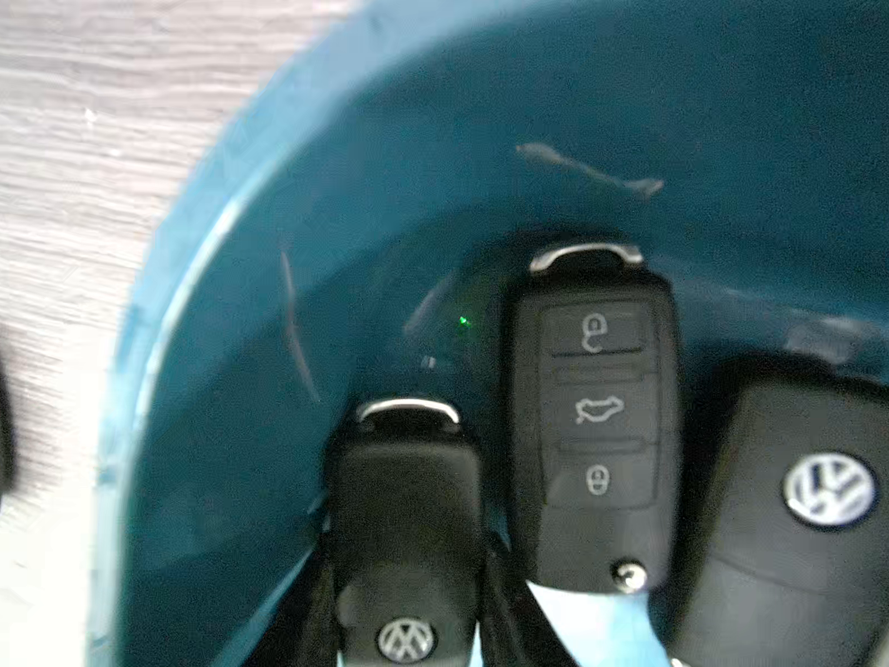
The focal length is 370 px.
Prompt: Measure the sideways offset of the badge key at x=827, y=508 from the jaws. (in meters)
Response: 0.066 right

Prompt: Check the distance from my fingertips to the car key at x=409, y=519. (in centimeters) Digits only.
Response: 2.8

